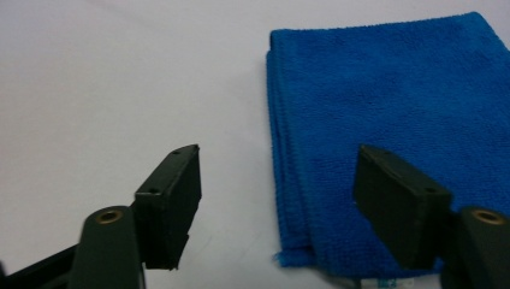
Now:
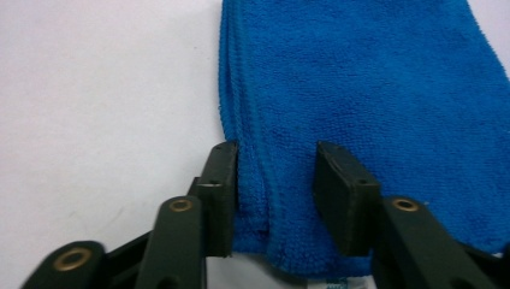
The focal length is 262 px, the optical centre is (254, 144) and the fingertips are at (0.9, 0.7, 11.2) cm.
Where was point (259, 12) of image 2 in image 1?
[295, 68]
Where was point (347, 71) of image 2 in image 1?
[375, 106]
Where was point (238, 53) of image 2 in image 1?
[282, 105]
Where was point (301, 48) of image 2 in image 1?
[333, 91]
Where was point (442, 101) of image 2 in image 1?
[470, 120]
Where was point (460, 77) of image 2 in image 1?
[487, 95]
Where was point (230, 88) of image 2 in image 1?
[278, 134]
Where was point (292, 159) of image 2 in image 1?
[331, 183]
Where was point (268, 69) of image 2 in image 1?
[307, 112]
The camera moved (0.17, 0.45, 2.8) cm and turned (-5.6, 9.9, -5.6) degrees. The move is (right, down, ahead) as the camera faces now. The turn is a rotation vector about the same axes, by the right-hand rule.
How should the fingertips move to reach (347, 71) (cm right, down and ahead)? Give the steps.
In image 1: (375, 106)
Lens distortion: small
With the camera's turn undone = (375, 106) rotated by (5.6, -9.9, 5.6) degrees = (329, 92)
Disparity in y = 92 - 71 = 21 px
Pixels from centre = 92 - 144 = -52 px
Depth = (focal length · move down - pixels from centre · move ahead) / disparity = (262 · 0.45 - (-52) · 2.8) / 21 = (117.9 - (-145.6)) / 21 = 263.5 / 21 = 12.5 cm
Right of the camera = (x - centre x) · depth / focal length = (347 - 254) · 12.5 / 262 = 4.4 cm
Down from the camera = (y - centre y) · depth / focal length = (71 - 144) · 12.5 / 262 = -3.5 cm
Offset = (right, down, depth) - fingertips = (4.4, -3.5, 12.5) - (0.9, 0.7, 11.2) = (3.5, -4.2, 1.3) cm
Between the fingers? no
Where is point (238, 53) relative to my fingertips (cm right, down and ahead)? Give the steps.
In image 1: (282, 105)
Lens distortion: small
With the camera's turn undone = (282, 105) rotated by (5.6, -9.9, 5.6) degrees = (242, 79)
Disparity in y = 79 - 53 = 26 px
Pixels from centre = 79 - 144 = -65 px
Depth = (focal length · move down - pixels from centre · move ahead) / disparity = (262 · 0.45 - (-65) · 2.8) / 26 = (117.9 - (-182)) / 26 = 299.9 / 26 = 11.5 cm
Right of the camera = (x - centre x) · depth / focal length = (238 - 254) · 11.5 / 262 = -0.7 cm
Down from the camera = (y - centre y) · depth / focal length = (53 - 144) · 11.5 / 262 = -4.0 cm
Offset = (right, down, depth) - fingertips = (-0.7, -4.0, 11.5) - (0.9, 0.7, 11.2) = (-1.6, -4.7, 0.3) cm
Between the fingers? no
